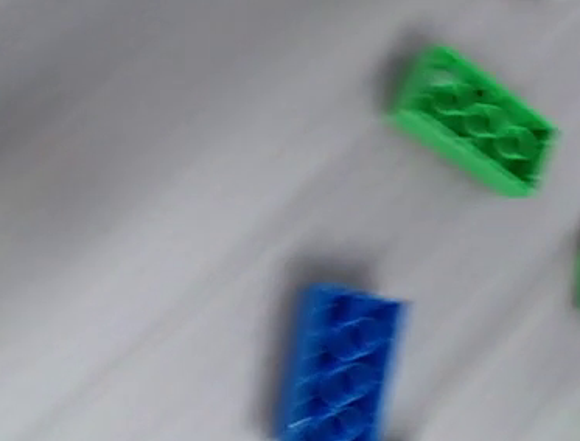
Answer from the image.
Where along the depth axis is the surface at (453, 272), counting from the camera in cm? Round it.
Answer: 26 cm
Where along the depth axis is the surface at (286, 13), counting from the camera in cm? Round it.
Answer: 24 cm
Where along the depth axis is the surface at (562, 401), counting from the camera in cm? Round it.
Answer: 27 cm
Where along the depth axis is the surface at (448, 326), counting from the camera in cm? Round it.
Answer: 25 cm
Where along the depth axis is the surface at (408, 101), counting from the camera in cm? Round it.
Answer: 23 cm
Where along the depth axis is the surface at (454, 104), counting from the camera in cm? Round it.
Answer: 24 cm
